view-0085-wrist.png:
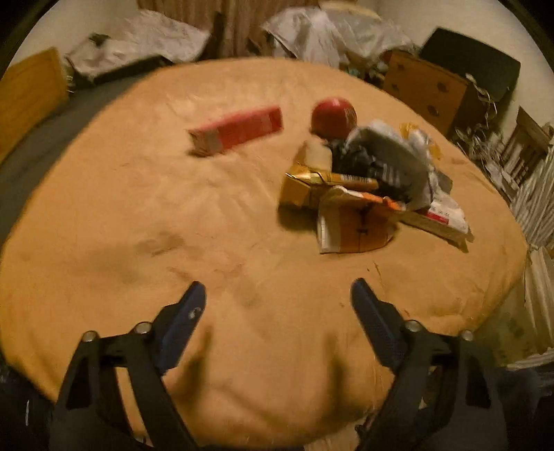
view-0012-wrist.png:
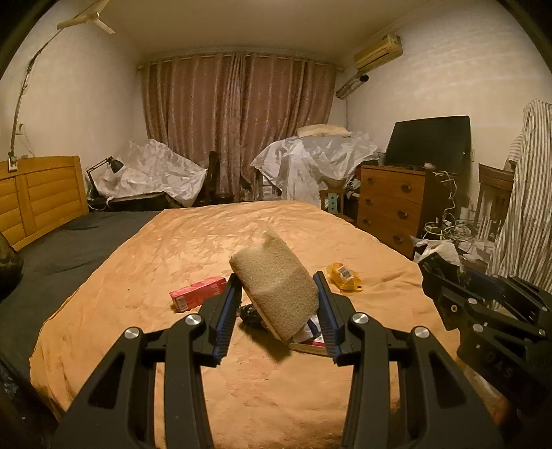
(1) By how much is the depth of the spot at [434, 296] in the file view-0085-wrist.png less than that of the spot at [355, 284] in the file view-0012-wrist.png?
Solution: 31.2 cm
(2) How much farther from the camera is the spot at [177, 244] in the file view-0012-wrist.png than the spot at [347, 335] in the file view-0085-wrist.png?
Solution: 64.8 cm
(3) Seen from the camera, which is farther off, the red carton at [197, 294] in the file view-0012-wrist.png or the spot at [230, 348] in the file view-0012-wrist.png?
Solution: the red carton at [197, 294] in the file view-0012-wrist.png
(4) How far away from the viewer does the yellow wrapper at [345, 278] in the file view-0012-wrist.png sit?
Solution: 47.2 cm
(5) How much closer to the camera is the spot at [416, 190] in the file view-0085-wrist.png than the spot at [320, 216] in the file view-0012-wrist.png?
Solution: 97.0 cm
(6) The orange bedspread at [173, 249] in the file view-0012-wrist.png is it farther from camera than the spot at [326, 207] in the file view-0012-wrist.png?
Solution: nope
